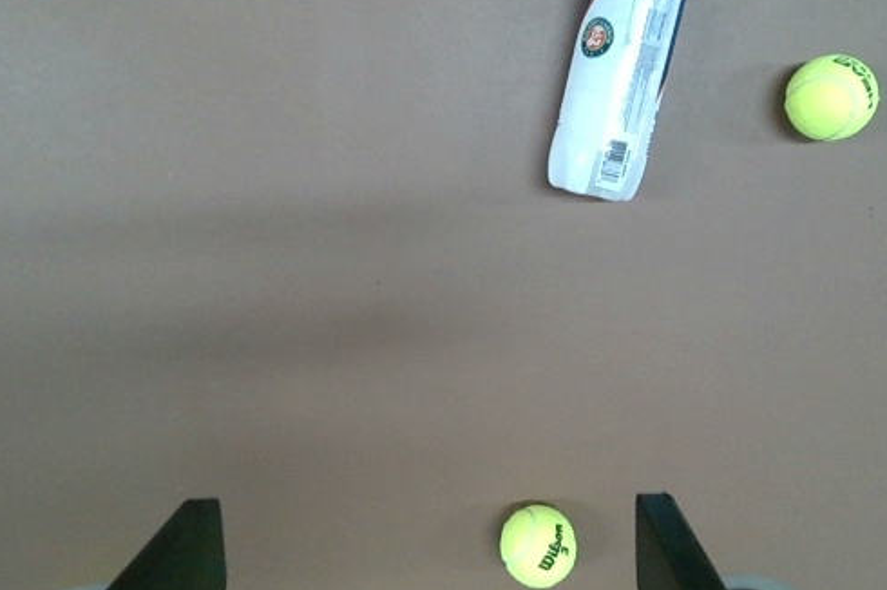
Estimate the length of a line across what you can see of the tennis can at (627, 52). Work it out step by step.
Physical size ~ 7.2 cm
Edge pixels: (575, 40), (668, 63)
Apparent size = sqrt((668 - 575)**2 + (63 - 40)**2) = 96 px
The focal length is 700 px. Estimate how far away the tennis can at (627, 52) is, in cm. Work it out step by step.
Depth = focal length * physical size / apparent size = 700 * 7.2 / 96 = 52.5 cm
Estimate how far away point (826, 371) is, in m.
0.634
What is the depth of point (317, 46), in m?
0.576
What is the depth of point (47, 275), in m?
0.611
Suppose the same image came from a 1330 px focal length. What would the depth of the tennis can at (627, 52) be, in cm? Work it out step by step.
Depth = focal length * physical size / apparent size = 1330 * 7.2 / 96 = 99.8 cm
